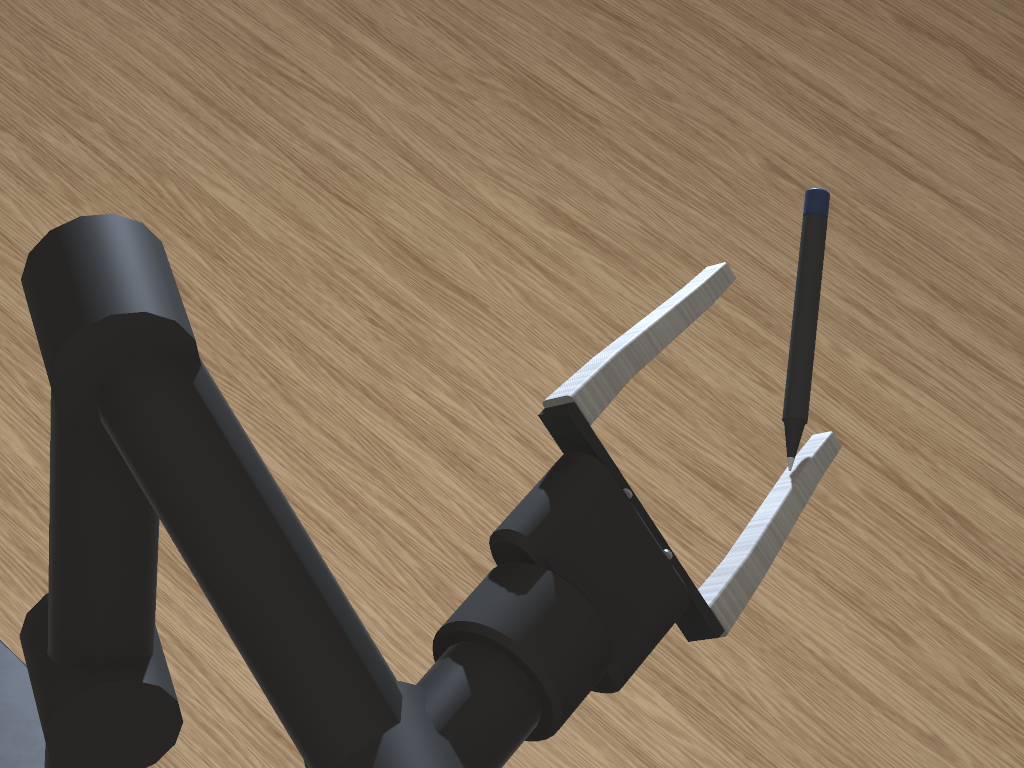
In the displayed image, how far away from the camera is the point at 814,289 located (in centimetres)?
145.9

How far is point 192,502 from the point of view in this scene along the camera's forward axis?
127.3 cm

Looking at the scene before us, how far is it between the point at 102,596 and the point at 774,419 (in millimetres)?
2052

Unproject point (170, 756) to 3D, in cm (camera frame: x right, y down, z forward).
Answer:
(-31.6, 34.4, 287.5)

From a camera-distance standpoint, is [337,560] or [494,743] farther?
[337,560]

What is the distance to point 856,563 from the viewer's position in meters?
3.209

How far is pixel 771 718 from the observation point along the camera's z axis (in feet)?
9.884

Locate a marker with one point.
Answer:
(805, 318)

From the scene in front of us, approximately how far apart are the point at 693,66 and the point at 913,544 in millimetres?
906

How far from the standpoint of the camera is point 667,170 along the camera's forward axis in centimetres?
373.3

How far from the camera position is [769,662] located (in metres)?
3.075

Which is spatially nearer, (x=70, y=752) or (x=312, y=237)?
(x=70, y=752)

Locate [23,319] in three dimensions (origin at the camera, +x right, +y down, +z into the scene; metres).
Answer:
(-0.527, -0.070, 3.356)

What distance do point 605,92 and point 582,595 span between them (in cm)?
259.2

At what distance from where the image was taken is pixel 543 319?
11.386 feet

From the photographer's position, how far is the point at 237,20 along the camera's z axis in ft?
12.722

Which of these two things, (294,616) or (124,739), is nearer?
(294,616)

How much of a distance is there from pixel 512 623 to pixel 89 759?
0.255m
